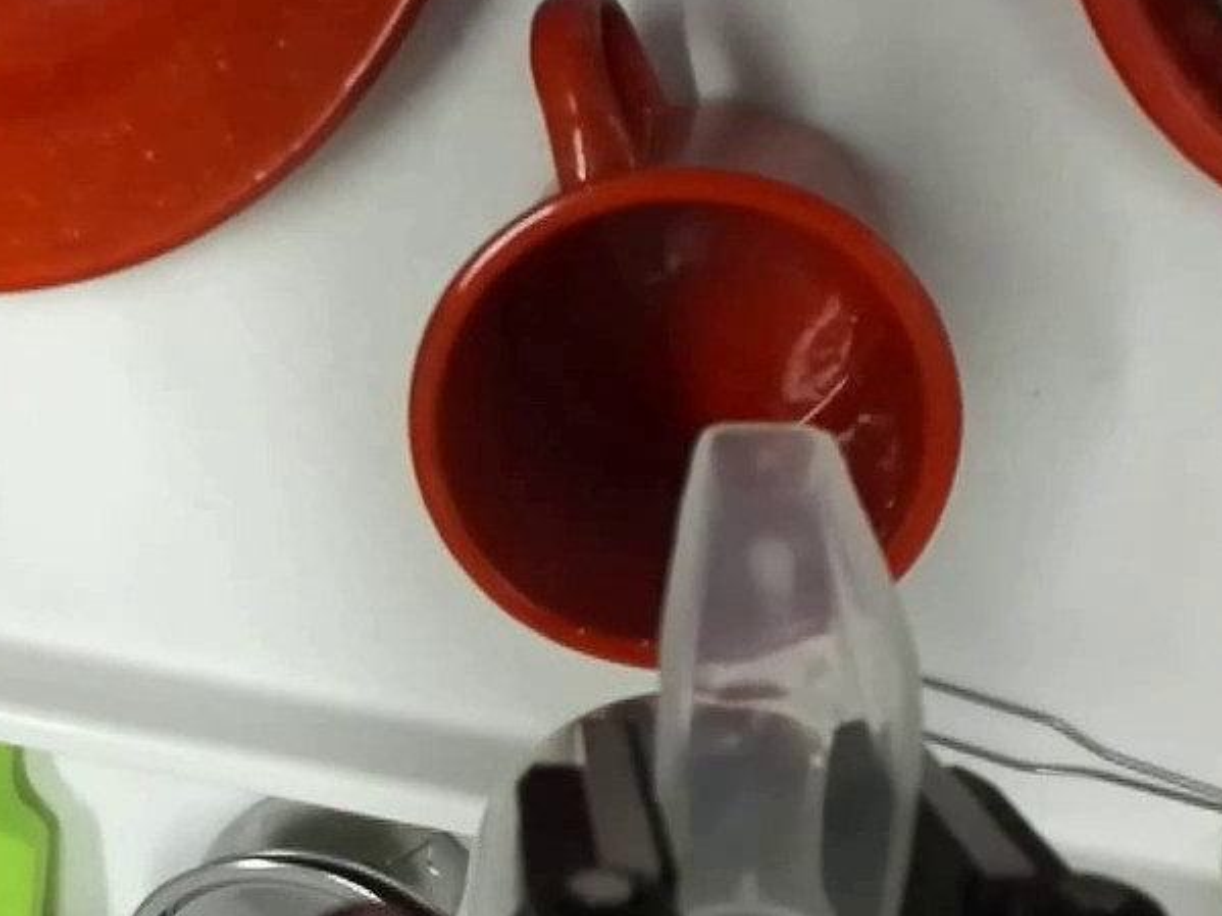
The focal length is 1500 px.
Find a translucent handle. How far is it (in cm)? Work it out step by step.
Pixel: (770, 594)
Edge pixels: (655, 707), (920, 723)
Size in pixels = sqrt((920 - 655)**2 + (723 - 707)**2) = 265 px
Real size ~ 2.6 cm
Distance from the camera = focal length * real size / size in pixels = 1500 * 2.6 / 265 = 14.7 cm
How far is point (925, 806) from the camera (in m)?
0.145
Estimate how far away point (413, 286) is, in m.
0.334
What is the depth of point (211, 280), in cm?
34.3
